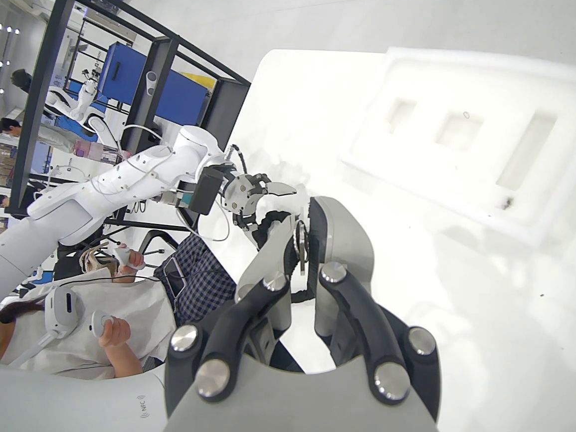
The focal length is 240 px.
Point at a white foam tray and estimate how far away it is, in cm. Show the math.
Position in the image: (478, 135)
Edge pixels: (446, 208), (511, 59)
Apparent size = √((511 − 446)² + (208 − 59)²) = 163 px
True size ≈ 20.3 cm
Depth = focal length × true size / apparent size = 240 × 20.3 / 163 = 29.9 cm
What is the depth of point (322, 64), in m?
0.520
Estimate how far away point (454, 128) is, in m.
0.320
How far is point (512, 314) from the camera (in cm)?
27.5
